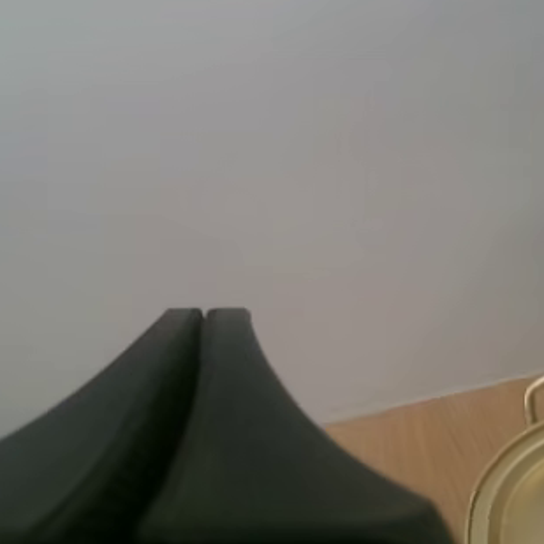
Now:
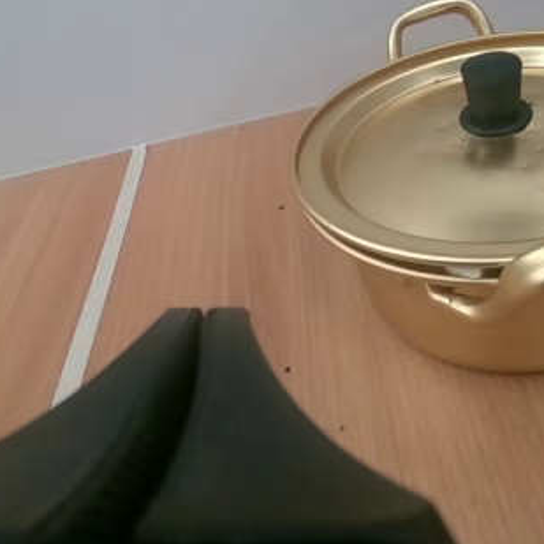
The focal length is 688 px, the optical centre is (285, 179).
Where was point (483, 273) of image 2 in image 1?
out of view
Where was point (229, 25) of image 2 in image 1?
[374, 340]
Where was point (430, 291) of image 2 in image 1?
out of view
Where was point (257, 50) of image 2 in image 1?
[398, 356]
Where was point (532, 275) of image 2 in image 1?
out of view
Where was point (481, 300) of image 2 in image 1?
out of view
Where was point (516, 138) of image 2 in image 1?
out of view
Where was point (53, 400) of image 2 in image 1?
out of view
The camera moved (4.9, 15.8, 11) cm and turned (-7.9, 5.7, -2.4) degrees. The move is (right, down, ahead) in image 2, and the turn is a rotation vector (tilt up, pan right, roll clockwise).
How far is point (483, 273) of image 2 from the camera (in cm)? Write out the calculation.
In image 1: out of view, so can't triangulate
Depth ≈ 21.0 cm
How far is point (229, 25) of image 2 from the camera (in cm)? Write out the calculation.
In image 1: (374, 340)
Lens distortion: small
Corrected for the turn = (374, 340) rotated by (7.9, -5.7, 2.4) degrees = (299, 244)
Disparity in y = 244 - 25 = 219 px
Pixels from centre = 244 - 179 = 65 px
Depth = (focal length × move down - pixels from centre × move ahead) / disparity = (688 × 15.8 - 65 × 11) / 219 = (10870.4 - 715) / 219 = 10155.4 / 219 = 46.4 cm
